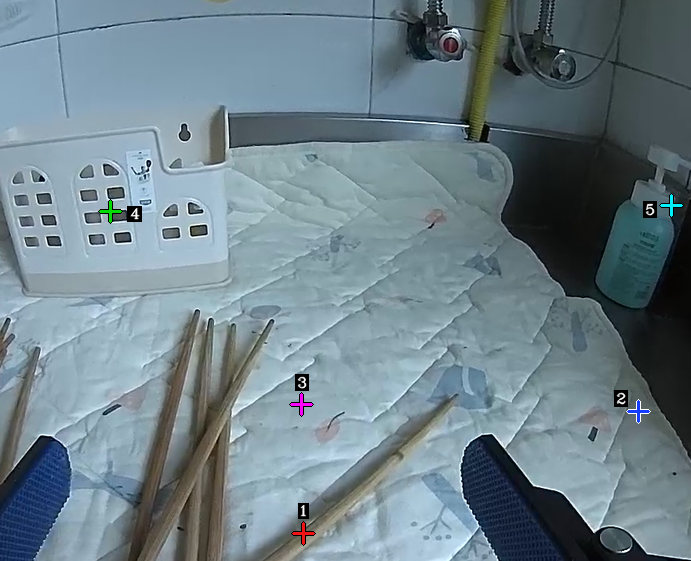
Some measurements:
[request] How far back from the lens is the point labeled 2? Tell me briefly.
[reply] It's 12 inches away.
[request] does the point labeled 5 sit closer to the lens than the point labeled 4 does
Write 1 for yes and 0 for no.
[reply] 0
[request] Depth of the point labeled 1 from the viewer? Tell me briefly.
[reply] Maybe 8 inches.
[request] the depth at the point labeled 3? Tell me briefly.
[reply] It's 11 inches away.
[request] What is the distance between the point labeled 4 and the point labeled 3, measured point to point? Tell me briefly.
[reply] About 8 inches.
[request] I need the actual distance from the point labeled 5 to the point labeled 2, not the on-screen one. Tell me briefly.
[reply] Straight line: 9 inches.
